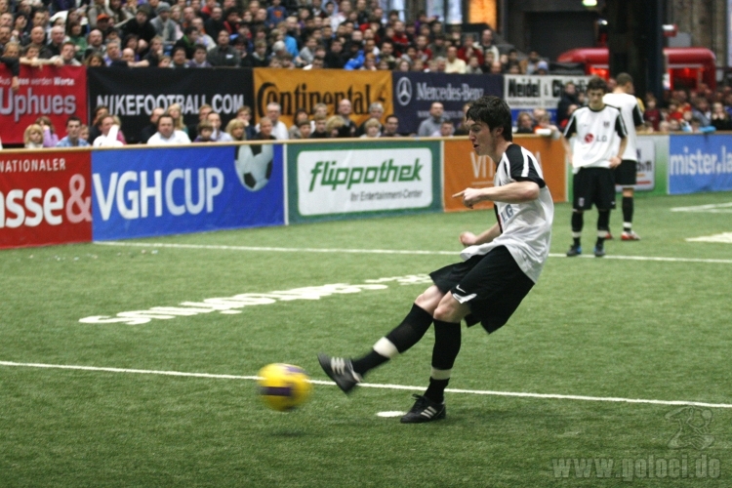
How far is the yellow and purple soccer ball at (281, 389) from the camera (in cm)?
637.1
